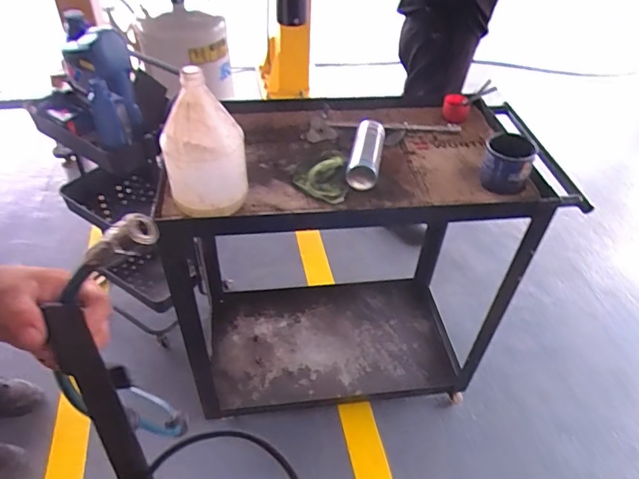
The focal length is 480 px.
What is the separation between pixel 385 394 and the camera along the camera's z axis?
57.27 inches

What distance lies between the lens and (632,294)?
1.909 meters

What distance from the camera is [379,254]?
196.8 centimetres

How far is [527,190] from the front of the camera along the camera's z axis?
1.015m

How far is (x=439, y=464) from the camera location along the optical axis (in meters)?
1.484

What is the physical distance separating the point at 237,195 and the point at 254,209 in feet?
0.180

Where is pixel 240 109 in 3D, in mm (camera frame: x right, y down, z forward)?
(-210, -348, 1280)

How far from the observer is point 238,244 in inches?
63.99

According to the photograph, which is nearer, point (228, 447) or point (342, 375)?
point (228, 447)

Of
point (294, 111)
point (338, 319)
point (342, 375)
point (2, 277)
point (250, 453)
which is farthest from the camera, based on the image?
point (338, 319)

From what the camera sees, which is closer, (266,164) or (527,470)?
(266,164)

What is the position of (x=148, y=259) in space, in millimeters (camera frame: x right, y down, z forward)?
(-631, 74, 1763)

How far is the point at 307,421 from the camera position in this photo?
144.5 centimetres

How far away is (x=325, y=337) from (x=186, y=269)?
1.712 ft

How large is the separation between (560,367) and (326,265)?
894 millimetres

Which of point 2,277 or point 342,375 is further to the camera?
point 342,375

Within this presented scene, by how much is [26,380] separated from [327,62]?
2177mm

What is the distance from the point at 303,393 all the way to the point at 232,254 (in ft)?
1.744

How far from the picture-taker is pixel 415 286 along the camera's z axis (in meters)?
1.760

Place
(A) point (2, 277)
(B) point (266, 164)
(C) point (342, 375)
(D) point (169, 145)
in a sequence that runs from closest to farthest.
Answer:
(A) point (2, 277) → (D) point (169, 145) → (B) point (266, 164) → (C) point (342, 375)

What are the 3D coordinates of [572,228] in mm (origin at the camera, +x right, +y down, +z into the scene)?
(1123, -51, 2121)

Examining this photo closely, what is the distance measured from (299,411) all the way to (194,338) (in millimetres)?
386

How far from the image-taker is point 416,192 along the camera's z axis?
1027 millimetres
